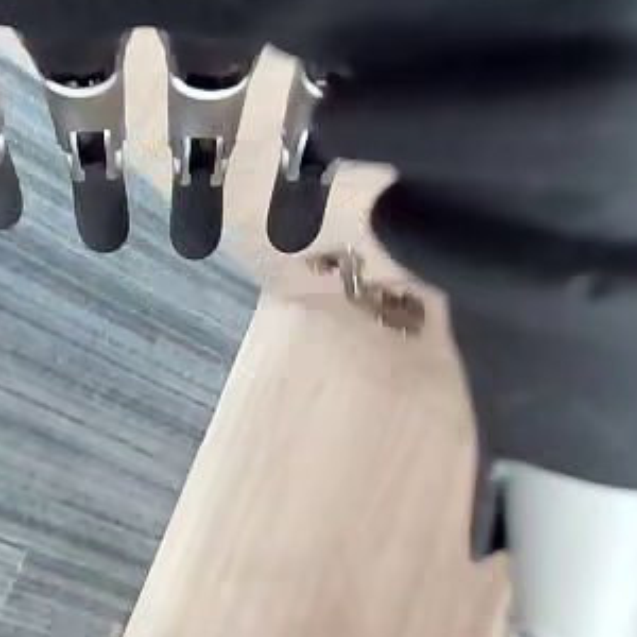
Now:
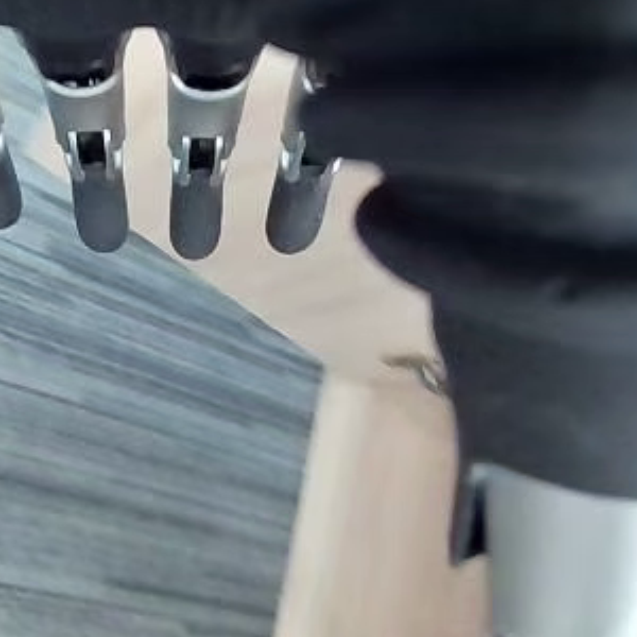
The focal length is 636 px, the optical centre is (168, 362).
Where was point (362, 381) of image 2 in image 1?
[292, 298]
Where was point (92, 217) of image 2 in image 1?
on the gripper
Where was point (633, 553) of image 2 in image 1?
on the gripper
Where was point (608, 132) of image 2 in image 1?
on the gripper
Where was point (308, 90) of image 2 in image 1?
on the gripper
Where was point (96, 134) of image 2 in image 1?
on the gripper
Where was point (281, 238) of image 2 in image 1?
on the gripper
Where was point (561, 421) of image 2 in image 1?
on the gripper
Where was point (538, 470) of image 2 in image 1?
on the gripper
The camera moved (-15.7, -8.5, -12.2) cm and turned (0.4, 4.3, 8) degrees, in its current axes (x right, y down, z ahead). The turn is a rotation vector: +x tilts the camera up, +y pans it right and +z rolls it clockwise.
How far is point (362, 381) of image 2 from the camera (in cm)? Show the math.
Match in image 1: (292, 298)
Lens distortion: small
Corrected for the turn = (292, 298) rotated by (-0.4, -4.3, -8) degrees = (234, 290)
Parallax in x = 234 − 362 = -128 px
Pixels from centre = 234 − 168 = 66 px
Depth = (focal length × move right − pixels from centre × move ahead) ÷ parallax = (636 × (-15.7) − 66 × (-12.2)) ÷ (-128) = (-9985.2 − (-805.2)) ÷ (-128) = -9180 ÷ (-128) = 71.7 cm
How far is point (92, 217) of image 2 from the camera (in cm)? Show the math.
Match in image 1: it moves with the camera, so can't triangulate
Depth ≈ 17.4 cm
